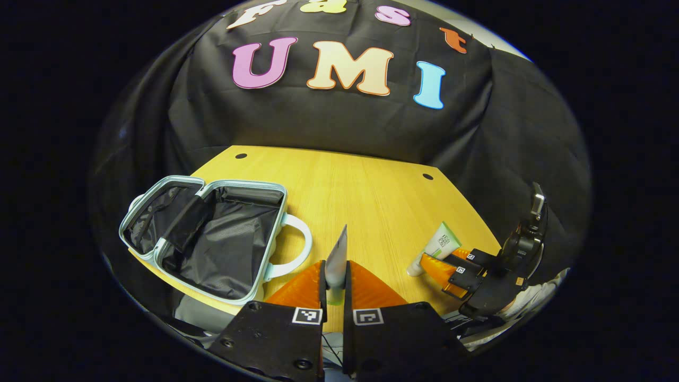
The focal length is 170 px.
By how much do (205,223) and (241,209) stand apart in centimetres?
10.5

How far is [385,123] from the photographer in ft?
2.148

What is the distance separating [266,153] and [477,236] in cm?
88.1

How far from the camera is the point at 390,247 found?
1.142 feet

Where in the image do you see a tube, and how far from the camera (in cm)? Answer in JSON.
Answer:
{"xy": [337, 258], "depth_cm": 11.7}

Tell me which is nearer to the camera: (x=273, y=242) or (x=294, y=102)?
(x=273, y=242)

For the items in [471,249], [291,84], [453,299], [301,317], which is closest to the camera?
[301,317]

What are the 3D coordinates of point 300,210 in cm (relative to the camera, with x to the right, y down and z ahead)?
(-9.6, 4.5, 41.7)

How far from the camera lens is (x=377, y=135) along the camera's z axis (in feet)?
2.279

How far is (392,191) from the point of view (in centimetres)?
54.2

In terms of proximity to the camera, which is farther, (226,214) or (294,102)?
(294,102)

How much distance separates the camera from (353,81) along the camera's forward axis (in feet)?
1.733

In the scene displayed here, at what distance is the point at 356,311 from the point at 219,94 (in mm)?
927

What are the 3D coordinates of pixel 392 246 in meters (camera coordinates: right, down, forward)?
(0.119, 0.131, 0.350)

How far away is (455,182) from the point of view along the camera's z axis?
0.857 m

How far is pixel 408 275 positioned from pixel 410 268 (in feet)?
0.072

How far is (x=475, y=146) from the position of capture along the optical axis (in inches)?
26.67

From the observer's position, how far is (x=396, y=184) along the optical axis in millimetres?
578
